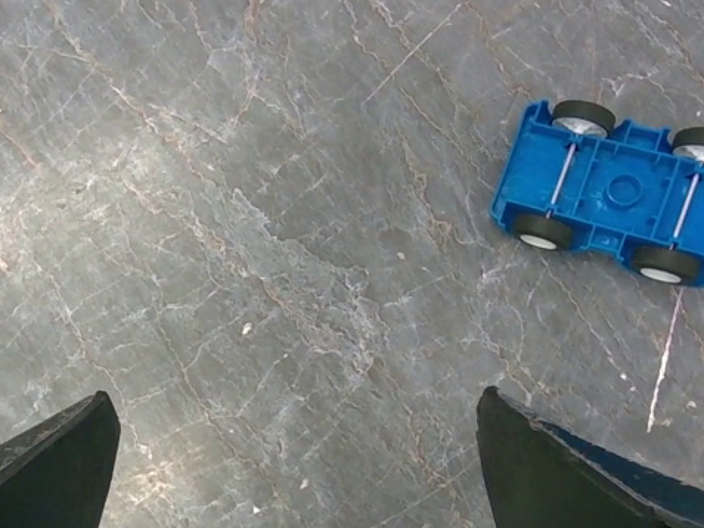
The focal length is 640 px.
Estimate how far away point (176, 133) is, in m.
0.274
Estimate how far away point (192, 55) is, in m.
0.273
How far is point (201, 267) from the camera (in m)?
0.277
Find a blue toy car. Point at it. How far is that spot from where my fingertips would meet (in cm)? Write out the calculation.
Where the fingertips would meet: pixel (295, 407), depth ~ 15.0 cm
Blue toy car: pixel (625, 192), depth ~ 25.7 cm
Ahead = object depth - fingertip depth = 25.7 - 15.0 = 10.7 cm
Right of the fingertips ~ 13.2 cm
Down from the fingertips ~ -7.5 cm
Total distance = sqrt(ahead**2 + right**2 + down**2) = sqrt(10.7**2 + 13.2**2 + (-7.5)**2) = 18.6 cm
